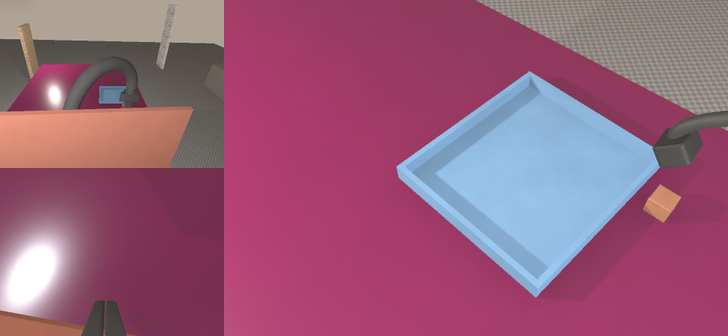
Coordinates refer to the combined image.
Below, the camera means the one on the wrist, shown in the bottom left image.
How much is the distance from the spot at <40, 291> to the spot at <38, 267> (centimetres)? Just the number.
3
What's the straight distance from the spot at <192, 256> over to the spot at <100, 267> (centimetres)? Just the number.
6
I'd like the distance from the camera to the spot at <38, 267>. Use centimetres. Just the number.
14
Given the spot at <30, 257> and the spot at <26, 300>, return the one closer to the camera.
spot at <30, 257>
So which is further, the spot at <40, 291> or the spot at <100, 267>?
spot at <40, 291>
